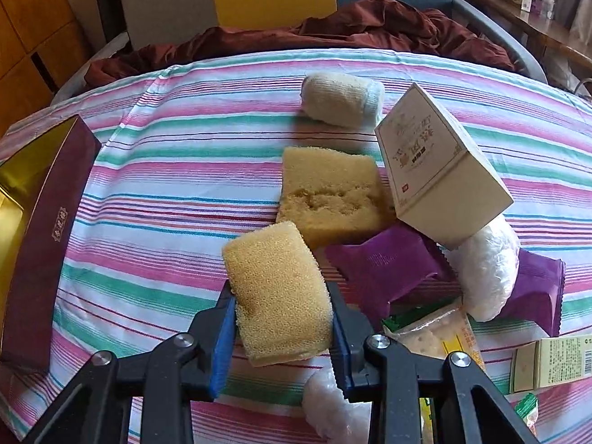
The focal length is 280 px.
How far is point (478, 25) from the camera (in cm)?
44.6
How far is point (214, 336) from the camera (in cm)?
8.0
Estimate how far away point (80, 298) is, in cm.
17.5
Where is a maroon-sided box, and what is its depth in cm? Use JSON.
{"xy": [49, 224], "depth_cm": 18.7}
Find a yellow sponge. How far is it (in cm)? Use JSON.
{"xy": [281, 297], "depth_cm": 9.9}
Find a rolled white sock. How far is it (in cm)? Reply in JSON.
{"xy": [338, 99], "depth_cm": 21.2}
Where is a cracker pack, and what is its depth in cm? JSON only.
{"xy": [438, 337], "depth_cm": 11.7}
